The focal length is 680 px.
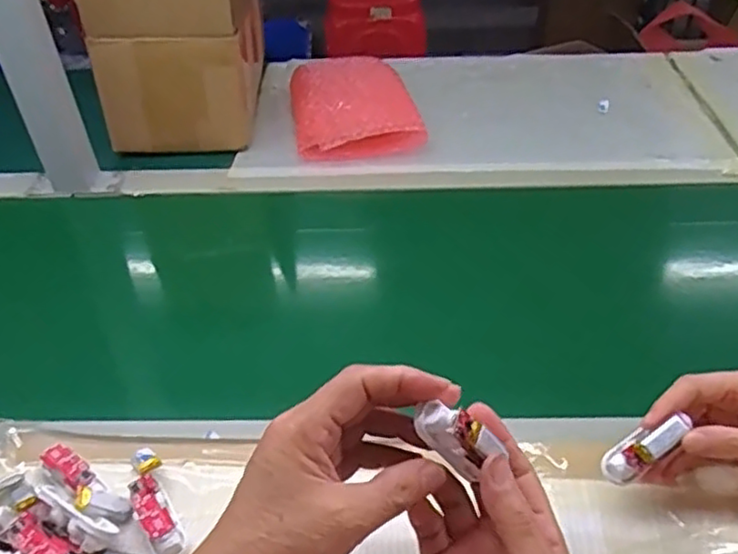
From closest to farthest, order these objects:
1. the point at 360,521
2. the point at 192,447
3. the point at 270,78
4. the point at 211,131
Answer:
the point at 360,521
the point at 192,447
the point at 211,131
the point at 270,78

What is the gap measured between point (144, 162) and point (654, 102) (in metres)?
0.613

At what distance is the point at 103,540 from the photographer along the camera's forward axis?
0.406 m

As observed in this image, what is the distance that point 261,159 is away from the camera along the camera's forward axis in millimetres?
777

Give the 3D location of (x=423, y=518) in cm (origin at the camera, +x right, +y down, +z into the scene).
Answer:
(2.8, 12.6, 35.4)

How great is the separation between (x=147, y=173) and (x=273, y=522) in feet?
1.795

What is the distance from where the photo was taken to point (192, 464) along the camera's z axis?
46.1 centimetres

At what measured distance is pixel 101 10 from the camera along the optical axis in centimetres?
66.2

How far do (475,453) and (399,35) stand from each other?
6.151 feet

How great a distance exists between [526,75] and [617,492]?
607mm

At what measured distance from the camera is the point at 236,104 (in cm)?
74.6

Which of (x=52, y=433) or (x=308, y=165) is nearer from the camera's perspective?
(x=52, y=433)

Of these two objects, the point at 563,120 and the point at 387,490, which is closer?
the point at 387,490

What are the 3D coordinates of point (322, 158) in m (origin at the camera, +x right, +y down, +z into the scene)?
(-0.051, -0.131, 0.747)

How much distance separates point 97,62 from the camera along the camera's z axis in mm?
701

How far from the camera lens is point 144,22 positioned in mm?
677

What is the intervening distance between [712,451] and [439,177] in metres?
0.430

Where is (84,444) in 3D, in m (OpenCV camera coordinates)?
(-0.199, 0.117, 0.473)

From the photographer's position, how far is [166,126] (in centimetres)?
75.5

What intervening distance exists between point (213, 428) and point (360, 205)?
0.367 meters

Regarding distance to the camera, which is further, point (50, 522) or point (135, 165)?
point (135, 165)

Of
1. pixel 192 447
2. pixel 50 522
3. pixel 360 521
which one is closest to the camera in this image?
pixel 360 521

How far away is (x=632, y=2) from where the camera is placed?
2.478 metres
